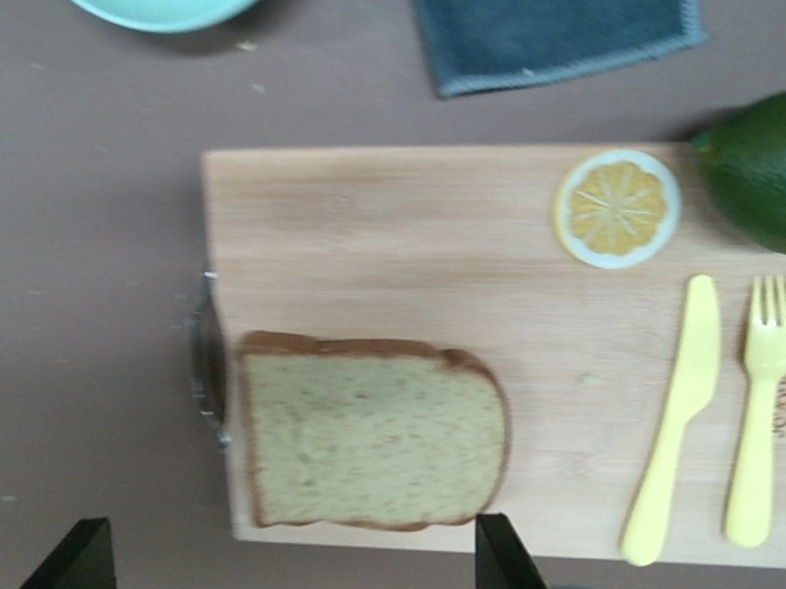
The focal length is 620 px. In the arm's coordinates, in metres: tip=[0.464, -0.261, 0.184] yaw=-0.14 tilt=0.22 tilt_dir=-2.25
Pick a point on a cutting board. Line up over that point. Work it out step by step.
Cutting board: at (365, 220)
Spot straight below the gripper: (351, 310)
Error right in the image ≈ 0.008 m
Error up in the image ≈ 0.049 m
Image right, in the arm's axes = (cos(yaw), sin(yaw)) = (cos(-0.14), sin(-0.14)) = (0.990, -0.140)
Image up, in the arm's axes = (-sin(yaw), cos(yaw)) = (0.140, 0.990)
Move = error right × image right + error up × image up = 0.008 × (0.990, -0.140) + 0.049 × (0.140, 0.990) = (0.015, 0.047) m
New position = tip + move = (0.464, -0.261) + (0.015, 0.047) = (0.479, -0.214) m
Distance to move = √(0.015² + 0.047²) = 0.049 m
Already lined up (within 0.02 m)? 0.049 ≥ 0.02, so no
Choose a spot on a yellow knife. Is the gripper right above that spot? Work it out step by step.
Yellow knife: at (667, 422)
Spot straight below the gripper: (351, 310)
Error right in the image ≈ 0.173 m
Error up in the image ≈ -0.059 m
Image right, in the arm's axes = (cos(yaw), sin(yaw)) = (cos(-0.14), sin(-0.14)) = (0.990, -0.140)
Image up, in the arm's axes = (-sin(yaw), cos(yaw)) = (0.140, 0.990)
Move = error right × image right + error up × image up = 0.173 × (0.990, -0.140) + (-0.059) × (0.140, 0.990) = (0.163, -0.083) m
New position = tip + move = (0.464, -0.261) + (0.163, -0.083) = (0.627, -0.344) m
Distance to move = √(0.163² + (-0.083)²) = 0.183 m
Lined up (within 0.02 m)? 0.183 ≥ 0.02, so no
